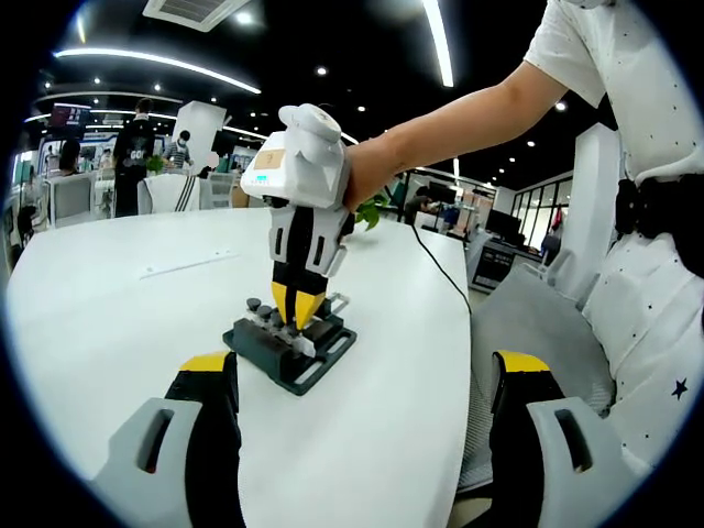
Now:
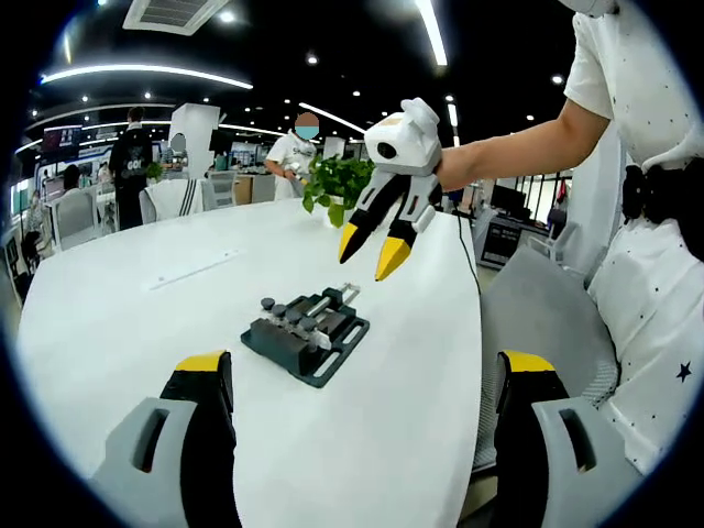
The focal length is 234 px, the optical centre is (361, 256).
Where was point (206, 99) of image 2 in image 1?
[213, 99]
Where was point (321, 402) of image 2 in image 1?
[303, 409]
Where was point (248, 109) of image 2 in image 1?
[253, 114]
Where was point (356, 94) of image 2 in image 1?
[362, 109]
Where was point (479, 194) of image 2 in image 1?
[474, 218]
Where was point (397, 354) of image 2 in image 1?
[383, 367]
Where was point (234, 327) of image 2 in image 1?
[218, 325]
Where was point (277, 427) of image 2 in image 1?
[253, 431]
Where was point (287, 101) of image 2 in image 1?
hidden
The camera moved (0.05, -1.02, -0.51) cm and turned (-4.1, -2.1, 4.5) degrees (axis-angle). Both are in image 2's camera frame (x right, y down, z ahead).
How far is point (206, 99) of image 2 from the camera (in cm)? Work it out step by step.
Same point in image 1: (213, 99)
Lens distortion: too large to triangulate
Depth by eye ~ 374.3 cm
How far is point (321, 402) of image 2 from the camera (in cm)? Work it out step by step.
Same point in image 1: (303, 409)
Lens distortion: too large to triangulate
Depth by eye ~ 21.4 cm
